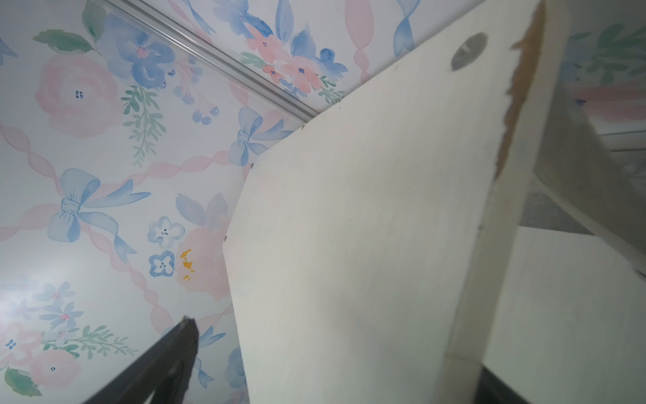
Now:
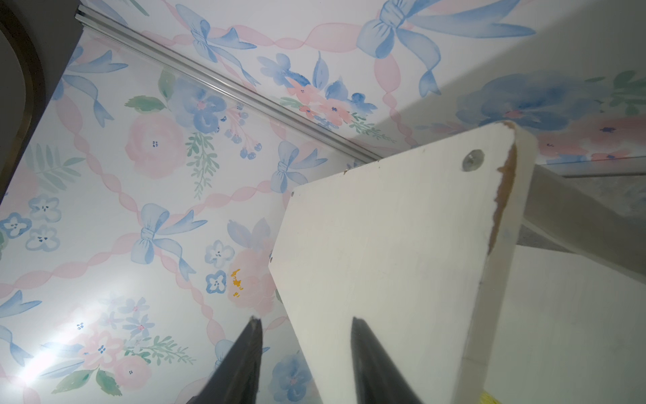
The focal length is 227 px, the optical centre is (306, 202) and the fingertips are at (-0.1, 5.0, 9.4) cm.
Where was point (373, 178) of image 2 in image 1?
[340, 118]
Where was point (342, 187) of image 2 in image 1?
[306, 140]
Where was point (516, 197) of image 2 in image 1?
[539, 90]
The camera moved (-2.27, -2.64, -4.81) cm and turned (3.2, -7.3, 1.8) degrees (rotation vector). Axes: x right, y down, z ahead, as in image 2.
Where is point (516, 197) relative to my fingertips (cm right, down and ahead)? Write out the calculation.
Match in image 1: (539, 90)
Lens distortion: small
Corrected for the turn = (539, 90) rotated by (-3.2, 7.3, -1.8) degrees = (595, 81)
Shift in y = 81 − 197 = -116 px
Pixels from centre = 81 − 202 = -121 px
Depth = (focal length × move down − pixels from centre × move ahead) / shift = (227 × (-2.64) − (-121) × (-4.81)) / (-116) = (-599.28 − 582.01) / (-116) = -1181.29 / (-116) = 10.2 cm
Right of the camera = (x − centre x) × depth / focal length = (516 − 306) × 10.2 / 227 = 9.4 cm
Down from the camera = (y − centre y) × depth / focal length = (197 − 202) × 10.2 / 227 = -0.2 cm
Offset = (right, down, depth) − fingertips = (9.4, -0.2, 10.2) − (-0.1, 5.0, 9.4) = (9.5, -5.2, 0.8) cm
Is that point where the fingertips would close? no
